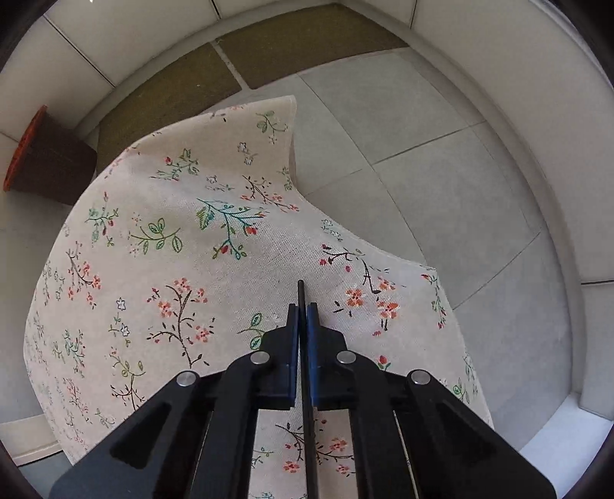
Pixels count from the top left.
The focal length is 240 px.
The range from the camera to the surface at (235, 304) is 0.125 metres.
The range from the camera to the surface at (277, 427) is 0.111 metres.
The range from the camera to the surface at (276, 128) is 0.202 metres.
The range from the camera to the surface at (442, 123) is 0.398 metres.
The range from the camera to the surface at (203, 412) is 0.060 metres.
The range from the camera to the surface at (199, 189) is 0.141 metres.
